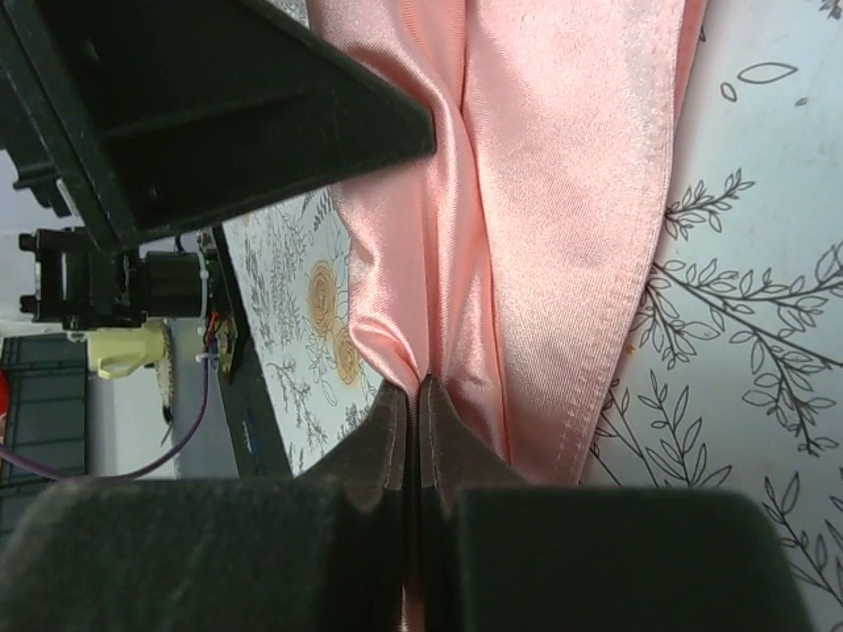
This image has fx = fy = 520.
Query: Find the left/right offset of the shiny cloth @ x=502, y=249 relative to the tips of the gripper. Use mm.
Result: Right by 23 millimetres.
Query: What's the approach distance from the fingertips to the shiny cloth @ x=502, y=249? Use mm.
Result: Roughly 23 millimetres.
